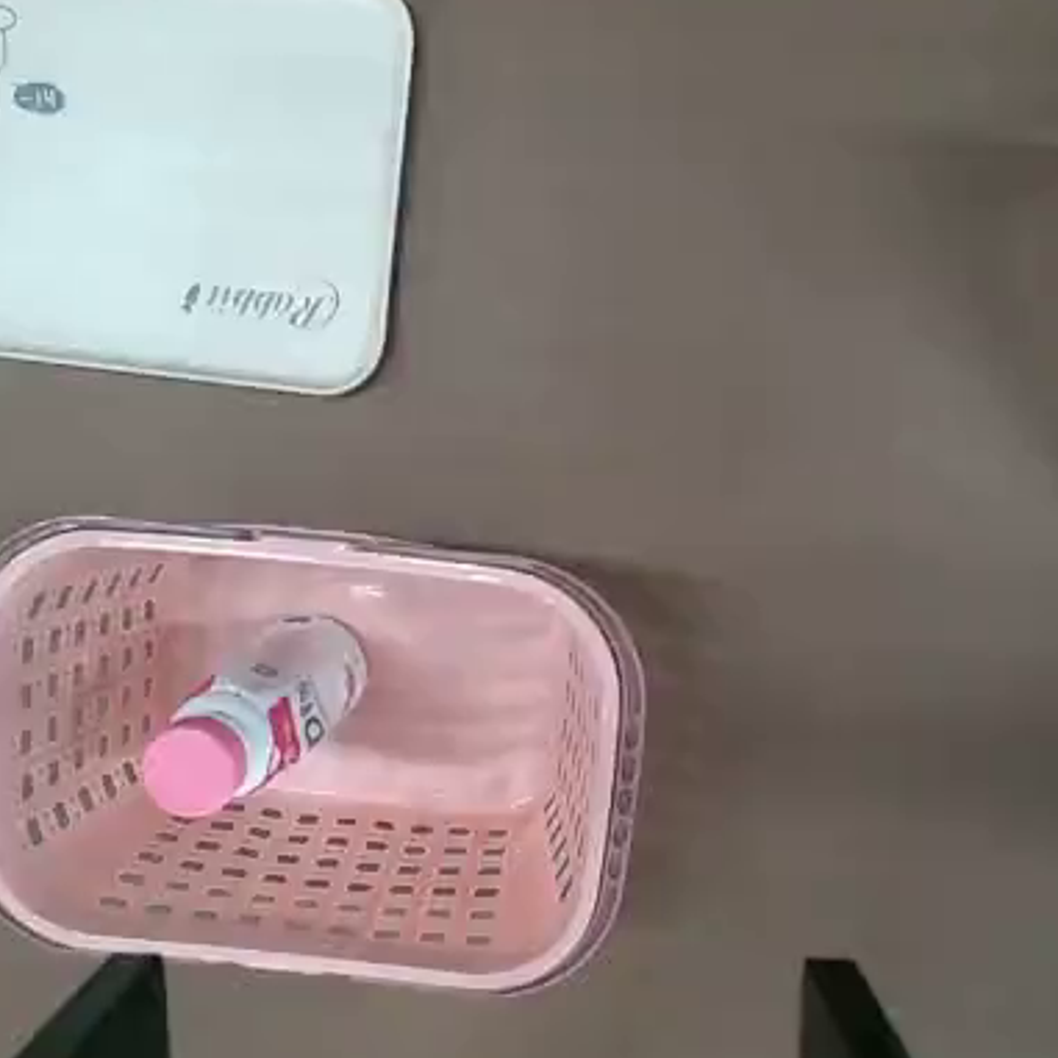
Trimming one side off the image so that the pink cap at x=195, y=762 stays in, which side goes, the left or right?

right

If a gripper is opened to exactly fit the pink basket at x=442, y=845 and then used on the pink cap at x=195, y=762, would the opening be too wide or too narrow?

too wide

Pushing it away from the image centre, which direction does the pink cap at x=195, y=762 go: right or left?

left

Along a one-metre shelf, which could you line up more of, end to end: the pink basket at x=442, y=845 or the pink cap at x=195, y=762?

the pink cap

